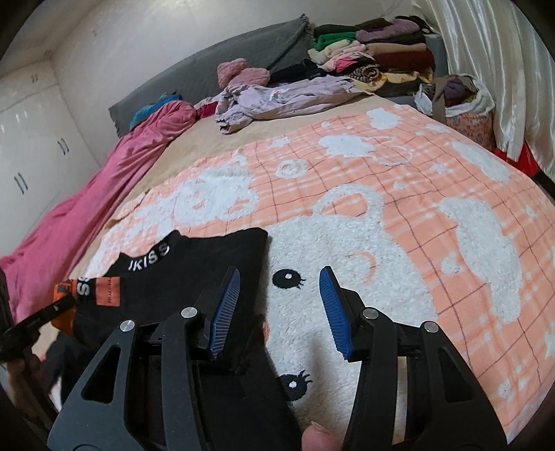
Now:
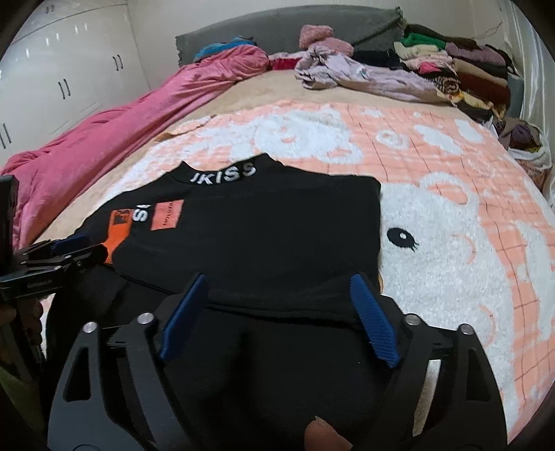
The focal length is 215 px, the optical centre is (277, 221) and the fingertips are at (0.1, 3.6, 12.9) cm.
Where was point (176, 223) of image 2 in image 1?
[119, 302]
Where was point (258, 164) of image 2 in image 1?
[171, 242]
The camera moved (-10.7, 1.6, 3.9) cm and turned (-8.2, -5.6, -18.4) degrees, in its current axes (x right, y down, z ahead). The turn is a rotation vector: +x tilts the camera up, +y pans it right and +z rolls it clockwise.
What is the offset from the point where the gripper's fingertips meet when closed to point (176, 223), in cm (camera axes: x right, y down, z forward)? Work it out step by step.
In image 1: (119, 302)
Lens distortion: too large to triangulate
Depth ≈ 23.3 cm
Right of the camera ≈ -11.9 cm
Down from the camera ≈ 0.3 cm
From the fingertips = (right, down, depth) − fingertips = (-11.9, 0.3, 23.3) − (0.1, 3.6, 12.9) = (-12.0, -3.3, 10.4) cm
If I closed now, would that point be between the fingertips? no
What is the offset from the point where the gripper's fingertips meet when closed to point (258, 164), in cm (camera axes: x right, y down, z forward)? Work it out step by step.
In image 1: (171, 242)
Lens distortion: too large to triangulate
Depth ≈ 28.2 cm
Right of the camera ≈ -2.6 cm
Down from the camera ≈ -7.7 cm
From the fingertips = (right, down, depth) − fingertips = (-2.6, -7.7, 28.2) − (0.1, 3.6, 12.9) = (-2.7, -11.3, 15.3) cm
If I closed now, would that point be between the fingertips? no
